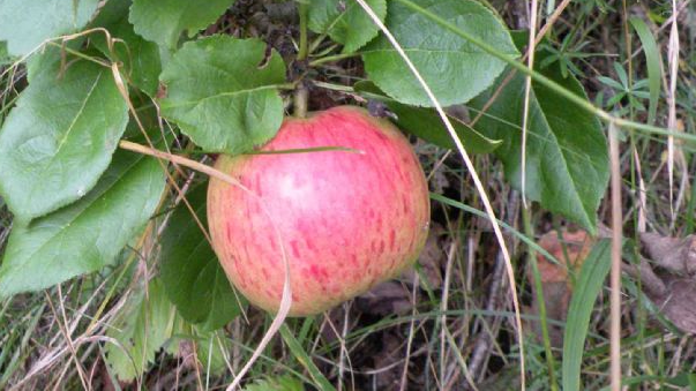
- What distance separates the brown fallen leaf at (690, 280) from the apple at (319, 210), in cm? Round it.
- 20 cm
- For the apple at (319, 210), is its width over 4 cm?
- yes
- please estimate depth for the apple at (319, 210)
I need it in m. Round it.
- 0.48 m
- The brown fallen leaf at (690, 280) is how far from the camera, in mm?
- 592 mm
